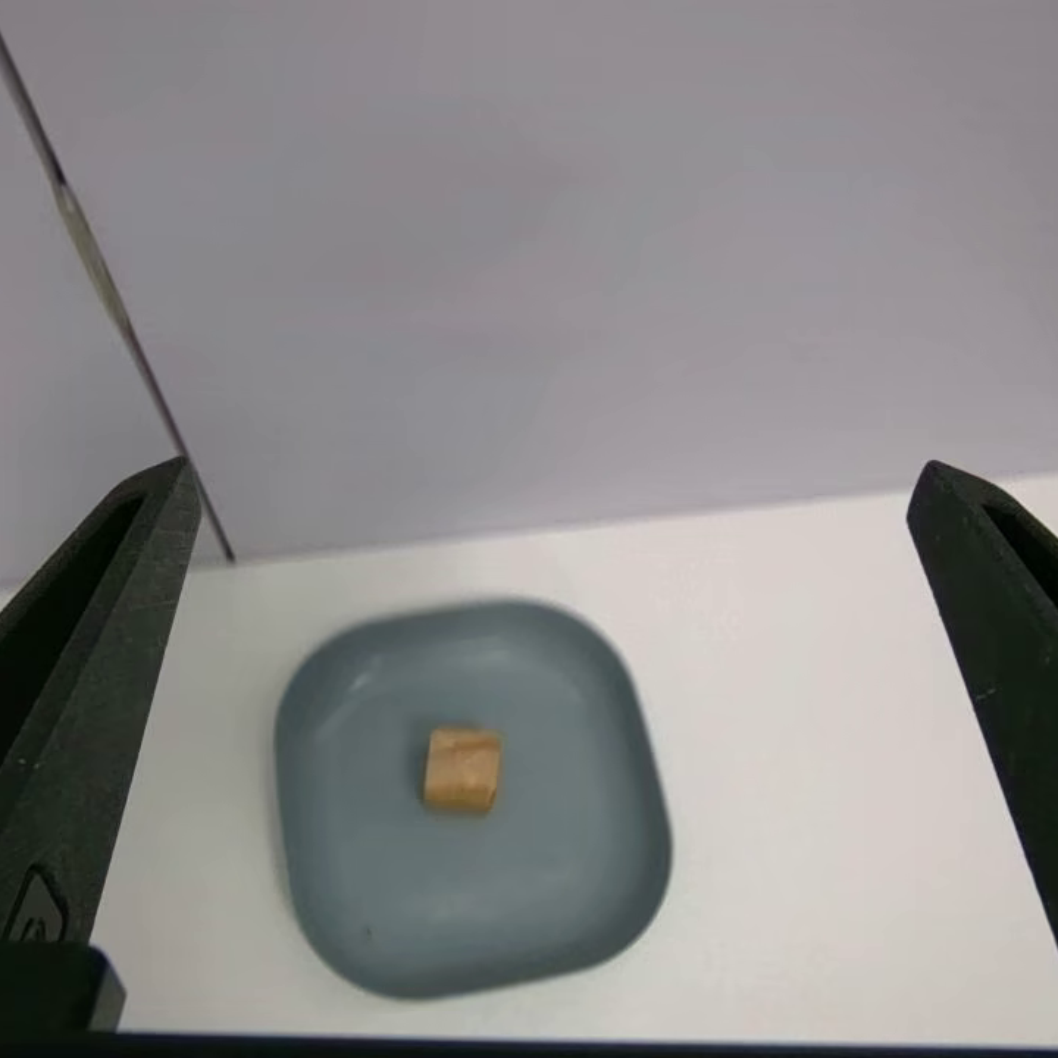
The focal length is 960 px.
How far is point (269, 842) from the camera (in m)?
0.354
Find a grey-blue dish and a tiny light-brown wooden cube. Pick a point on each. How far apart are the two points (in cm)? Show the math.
Grey-blue dish: at (451, 905), depth: about 34.5 cm
Tiny light-brown wooden cube: at (465, 747), depth: about 34.3 cm
Offset across the image: about 5.8 cm
Depth offset = 34.5 - 34.3 = 0.2 cm
Straight-line distance = sqrt(offset across the image^2 + depth offset^2) = sqrt(5.8^2 + 0.2^2) = 5.8 cm
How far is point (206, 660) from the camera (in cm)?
38.4
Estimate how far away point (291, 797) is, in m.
0.351
